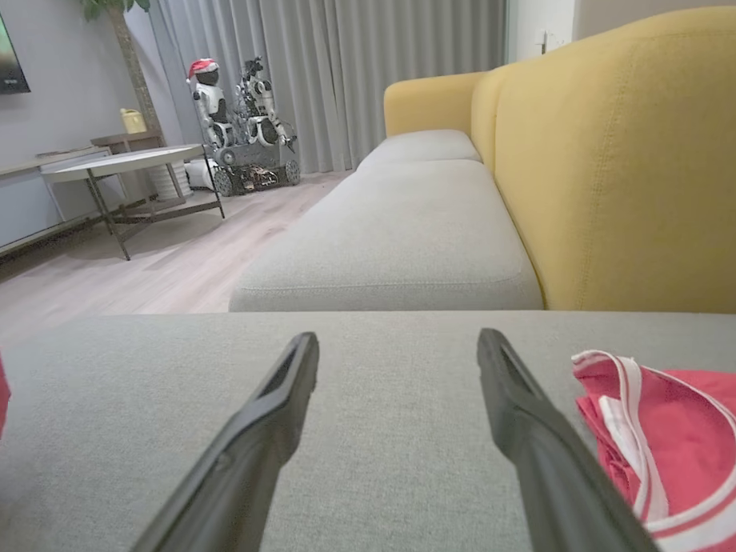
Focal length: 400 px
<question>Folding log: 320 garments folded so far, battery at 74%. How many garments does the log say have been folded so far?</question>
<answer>320 garments</answer>
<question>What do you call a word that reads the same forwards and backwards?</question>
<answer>A palindrome</answer>
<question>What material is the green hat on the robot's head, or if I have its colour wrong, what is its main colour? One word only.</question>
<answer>Red</answer>
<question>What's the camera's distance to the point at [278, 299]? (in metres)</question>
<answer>roughly 0.701 m</answer>
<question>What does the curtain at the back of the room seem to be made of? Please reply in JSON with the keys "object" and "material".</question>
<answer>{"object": "curtain", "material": "fabric"}</answer>
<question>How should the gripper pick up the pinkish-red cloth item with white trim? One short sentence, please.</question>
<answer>Pinch a fold of the fabric gently and lift it slowly so it doesn't snag.</answer>
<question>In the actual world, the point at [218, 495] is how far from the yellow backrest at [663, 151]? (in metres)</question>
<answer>roughly 0.576 m</answer>
